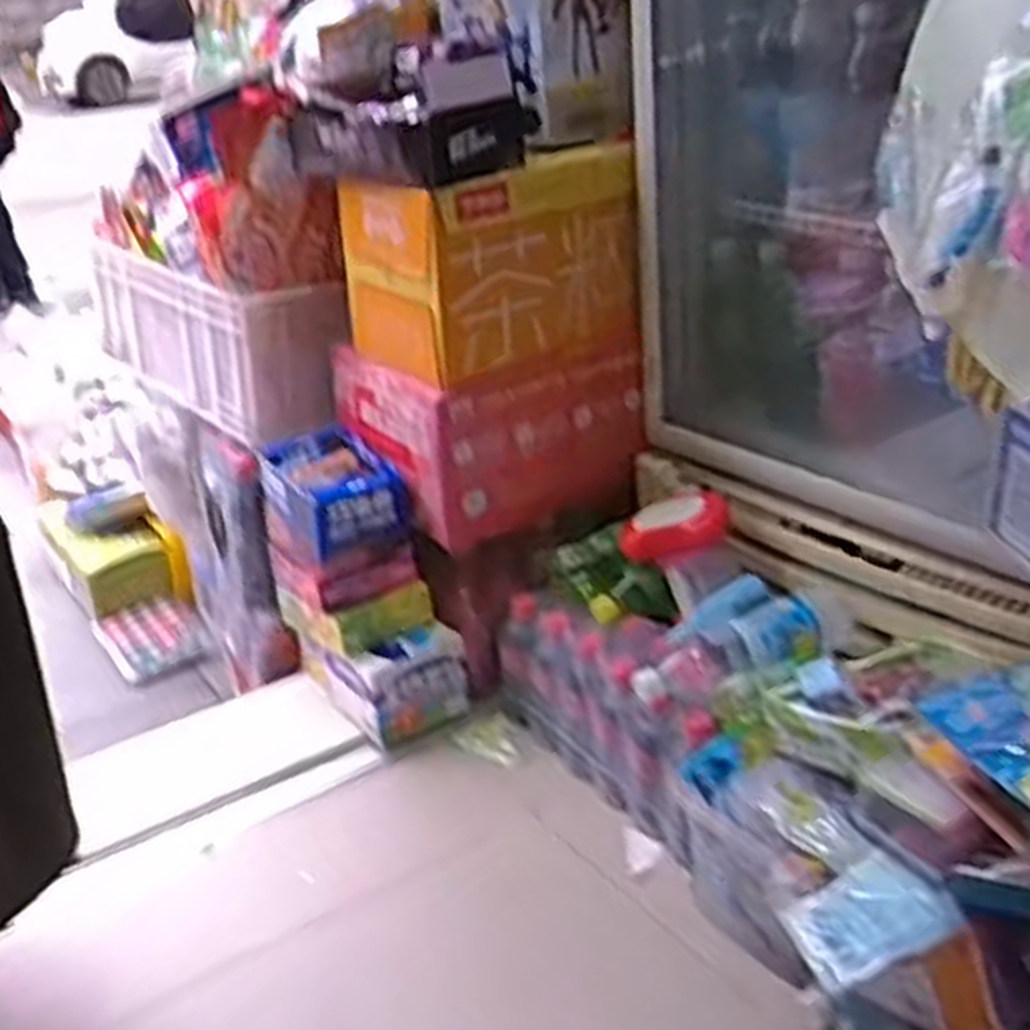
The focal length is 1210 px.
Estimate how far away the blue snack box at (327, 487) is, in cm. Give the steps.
Endpoints: (269, 515), (402, 477)
True size ≈ 16.3 cm
Size in the image = √((402 - 269)² + (515 - 477)²) = 138 px
Distance = focal length × true size / size in the image = 1210 × 16.3 / 138 = 142.9 cm
